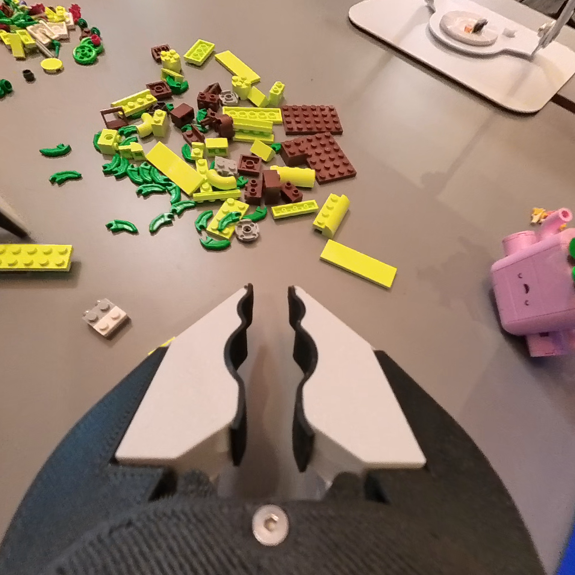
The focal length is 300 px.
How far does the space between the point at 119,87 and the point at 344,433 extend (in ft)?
1.04

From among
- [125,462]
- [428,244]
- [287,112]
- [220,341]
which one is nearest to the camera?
[125,462]

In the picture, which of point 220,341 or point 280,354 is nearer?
point 220,341

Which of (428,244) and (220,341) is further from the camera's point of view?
(428,244)

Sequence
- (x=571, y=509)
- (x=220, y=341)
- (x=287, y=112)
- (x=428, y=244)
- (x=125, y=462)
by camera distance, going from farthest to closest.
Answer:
(x=287, y=112) > (x=428, y=244) > (x=571, y=509) > (x=220, y=341) > (x=125, y=462)

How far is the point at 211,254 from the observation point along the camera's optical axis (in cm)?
19.3

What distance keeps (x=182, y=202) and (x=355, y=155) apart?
5.64 inches

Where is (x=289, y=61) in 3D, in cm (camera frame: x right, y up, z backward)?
(0.0, 21.3, -31.3)

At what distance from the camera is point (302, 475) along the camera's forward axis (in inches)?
5.41

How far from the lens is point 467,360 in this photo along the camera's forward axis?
0.591 ft

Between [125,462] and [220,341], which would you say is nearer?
[125,462]

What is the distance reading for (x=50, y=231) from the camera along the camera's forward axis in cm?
18.5

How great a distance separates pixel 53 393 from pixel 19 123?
0.690ft

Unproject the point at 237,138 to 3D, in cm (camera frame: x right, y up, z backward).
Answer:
(-4.0, 11.4, -24.5)

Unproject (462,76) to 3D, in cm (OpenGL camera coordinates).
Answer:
(17.0, 20.4, -32.9)

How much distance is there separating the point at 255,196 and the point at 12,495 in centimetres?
20.3

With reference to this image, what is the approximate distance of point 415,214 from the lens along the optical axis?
0.23 meters

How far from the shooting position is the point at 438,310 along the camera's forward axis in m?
0.20

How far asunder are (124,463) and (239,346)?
0.162 ft

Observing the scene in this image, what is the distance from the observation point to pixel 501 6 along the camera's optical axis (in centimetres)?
43.0

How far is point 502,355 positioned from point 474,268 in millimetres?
62

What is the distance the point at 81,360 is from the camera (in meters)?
0.15

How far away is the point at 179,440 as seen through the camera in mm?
63
